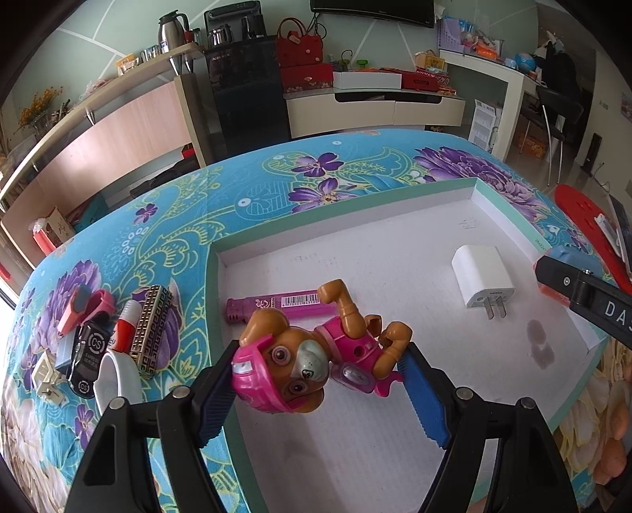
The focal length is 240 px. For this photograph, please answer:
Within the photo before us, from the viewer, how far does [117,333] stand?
150 millimetres

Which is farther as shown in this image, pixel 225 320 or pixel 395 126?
pixel 395 126

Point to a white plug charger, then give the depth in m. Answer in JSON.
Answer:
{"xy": [484, 282], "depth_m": 0.140}

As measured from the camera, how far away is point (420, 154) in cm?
30.2

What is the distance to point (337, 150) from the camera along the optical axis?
30.9 centimetres

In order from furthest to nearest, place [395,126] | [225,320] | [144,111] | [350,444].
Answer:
[395,126], [144,111], [225,320], [350,444]

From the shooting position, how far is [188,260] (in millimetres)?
214

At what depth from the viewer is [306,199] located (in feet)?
0.82

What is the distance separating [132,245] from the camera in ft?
0.76

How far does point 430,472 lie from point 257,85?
4.188ft

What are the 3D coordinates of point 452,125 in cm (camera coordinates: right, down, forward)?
(98.2, -113.8, 134.0)

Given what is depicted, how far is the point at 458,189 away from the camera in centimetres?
22.6

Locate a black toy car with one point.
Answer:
(87, 359)

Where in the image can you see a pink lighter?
(277, 306)

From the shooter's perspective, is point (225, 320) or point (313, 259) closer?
point (225, 320)

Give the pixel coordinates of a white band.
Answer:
(115, 379)

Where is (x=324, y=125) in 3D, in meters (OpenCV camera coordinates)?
(0.022, -0.822, 1.120)

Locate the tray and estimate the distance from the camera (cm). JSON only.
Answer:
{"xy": [490, 199], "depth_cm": 21.3}

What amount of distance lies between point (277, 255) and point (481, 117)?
5.835 ft

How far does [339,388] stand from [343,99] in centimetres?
136.9

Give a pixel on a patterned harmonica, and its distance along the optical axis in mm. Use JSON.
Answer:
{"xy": [152, 328], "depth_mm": 159}

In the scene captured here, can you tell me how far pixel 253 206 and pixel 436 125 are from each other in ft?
5.92

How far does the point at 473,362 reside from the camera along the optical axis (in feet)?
0.44
